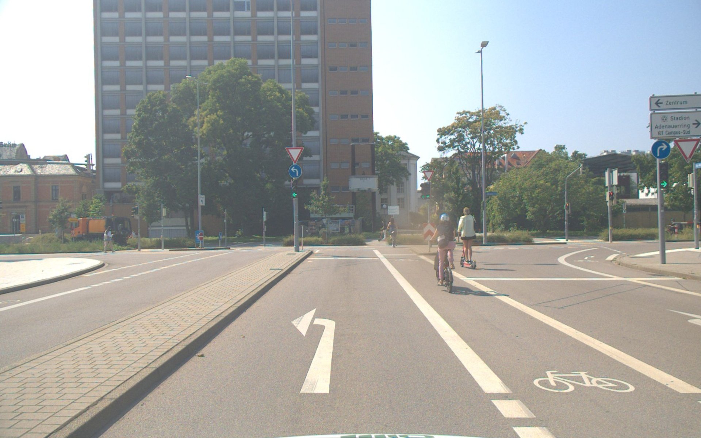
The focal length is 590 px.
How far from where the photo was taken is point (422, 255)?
2563 cm

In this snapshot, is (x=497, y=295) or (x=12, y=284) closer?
(x=497, y=295)

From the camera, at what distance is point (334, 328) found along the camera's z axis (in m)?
8.45

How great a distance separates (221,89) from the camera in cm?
6447

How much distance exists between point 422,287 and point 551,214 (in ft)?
163

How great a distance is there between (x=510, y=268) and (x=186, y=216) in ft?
185

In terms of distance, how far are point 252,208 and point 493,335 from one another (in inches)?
2281

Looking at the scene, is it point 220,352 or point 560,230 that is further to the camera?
point 560,230

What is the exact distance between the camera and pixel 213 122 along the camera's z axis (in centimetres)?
6267

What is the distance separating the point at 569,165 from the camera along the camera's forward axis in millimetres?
54824

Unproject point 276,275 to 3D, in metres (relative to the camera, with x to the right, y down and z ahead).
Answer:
(-2.03, 1.46, 14.99)

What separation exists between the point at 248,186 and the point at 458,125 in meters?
30.1

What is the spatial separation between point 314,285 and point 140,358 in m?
7.84

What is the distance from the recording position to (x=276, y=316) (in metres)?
9.41

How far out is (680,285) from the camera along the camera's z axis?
14071mm

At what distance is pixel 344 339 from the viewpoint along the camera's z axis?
25.2 ft

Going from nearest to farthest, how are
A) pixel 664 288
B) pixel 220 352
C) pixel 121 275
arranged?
pixel 220 352, pixel 664 288, pixel 121 275

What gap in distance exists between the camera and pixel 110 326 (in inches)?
342

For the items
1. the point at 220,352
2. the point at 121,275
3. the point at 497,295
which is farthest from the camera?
the point at 121,275

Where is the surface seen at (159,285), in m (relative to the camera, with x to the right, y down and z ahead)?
(-4.84, 1.64, 14.51)

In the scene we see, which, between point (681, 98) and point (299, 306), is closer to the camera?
point (299, 306)

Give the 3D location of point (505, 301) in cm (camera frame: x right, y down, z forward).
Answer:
(286, 157, 1129)

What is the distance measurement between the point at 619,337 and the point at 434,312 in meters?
2.94
